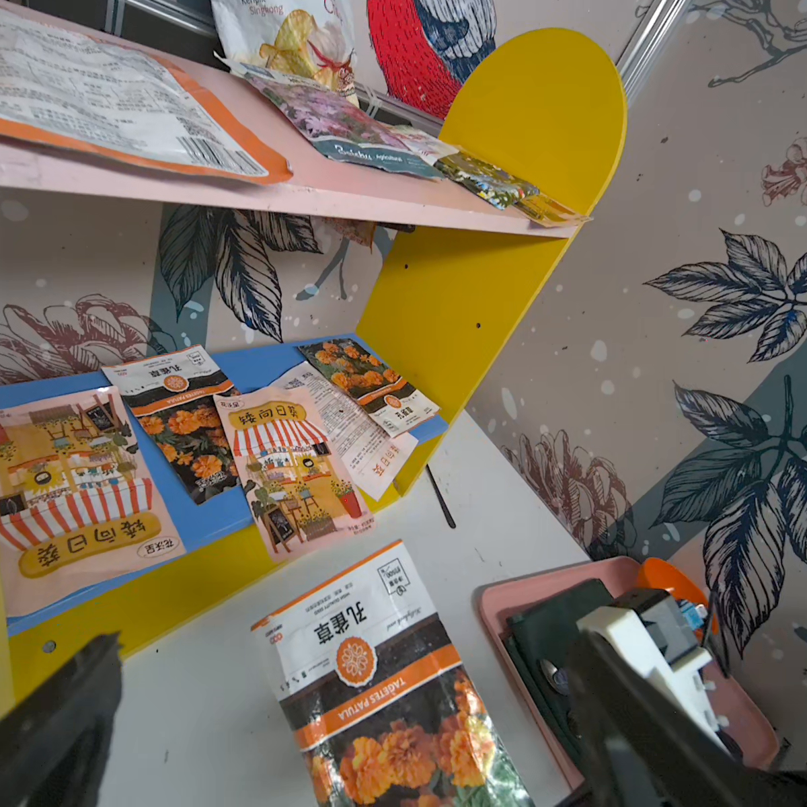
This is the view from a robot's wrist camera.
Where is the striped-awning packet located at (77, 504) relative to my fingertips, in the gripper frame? left by 194 mm; down by 128 mm; forward by 199 mm
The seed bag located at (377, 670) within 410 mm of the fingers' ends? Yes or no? yes
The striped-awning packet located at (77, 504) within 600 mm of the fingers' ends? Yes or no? yes
